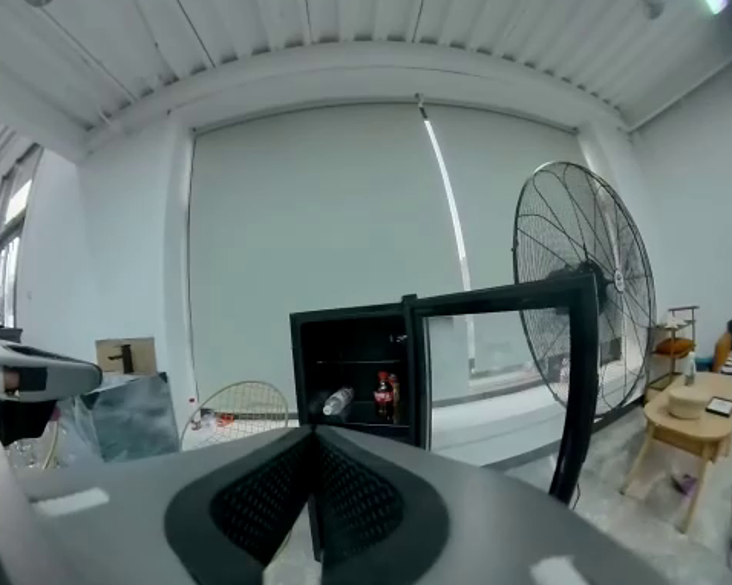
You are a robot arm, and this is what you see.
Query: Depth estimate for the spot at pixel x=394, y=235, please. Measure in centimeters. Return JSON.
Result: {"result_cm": 138.7}
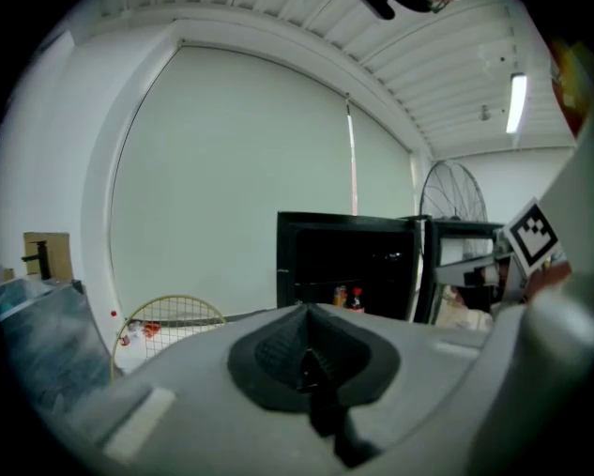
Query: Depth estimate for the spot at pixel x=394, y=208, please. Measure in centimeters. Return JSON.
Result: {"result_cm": 156.5}
